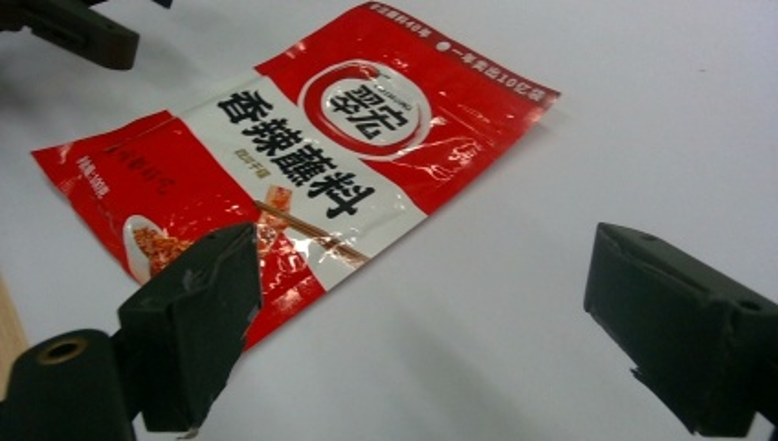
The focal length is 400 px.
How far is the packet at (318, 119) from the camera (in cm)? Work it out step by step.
Real span ≈ 21.6 cm
Edges: (123, 264), (437, 33)
Apparent span = √((437 − 123)² + (264 − 33)²) = 390 px
Distance from the camera = focal length × real span ÷ apparent span = 400 × 21.6 ÷ 390 = 22.2 cm
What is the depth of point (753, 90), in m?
0.241
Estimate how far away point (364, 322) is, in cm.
16.7
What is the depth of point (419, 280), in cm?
17.6
